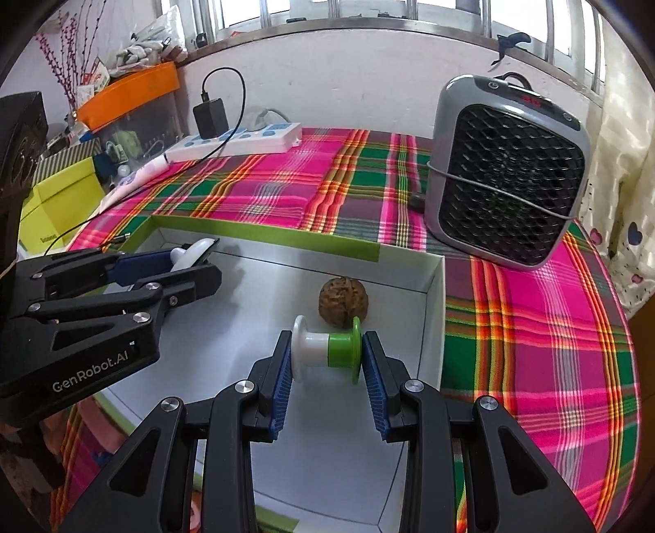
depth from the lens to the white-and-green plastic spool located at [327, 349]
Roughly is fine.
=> The white-and-green plastic spool located at [327, 349] sits 0.11m from the camera.
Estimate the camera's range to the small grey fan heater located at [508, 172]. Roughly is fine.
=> The small grey fan heater located at [508, 172] lies at roughly 0.11m from the camera.
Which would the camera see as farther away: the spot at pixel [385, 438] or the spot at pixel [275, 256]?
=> Between the spot at pixel [385, 438] and the spot at pixel [275, 256], the object deeper in the scene is the spot at pixel [275, 256].
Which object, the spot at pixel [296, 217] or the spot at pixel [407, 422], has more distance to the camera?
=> Of the spot at pixel [296, 217] and the spot at pixel [407, 422], the more remote from the camera is the spot at pixel [296, 217].
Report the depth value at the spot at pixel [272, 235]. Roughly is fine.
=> Along the camera's viewing axis, the spot at pixel [272, 235] is 0.16m out.
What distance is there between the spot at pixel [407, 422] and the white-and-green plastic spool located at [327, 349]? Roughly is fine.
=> The white-and-green plastic spool located at [327, 349] lies at a distance from the spot at pixel [407, 422] of about 0.05m.
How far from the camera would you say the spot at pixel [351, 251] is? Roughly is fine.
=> The distance from the camera to the spot at pixel [351, 251] is 0.15m.
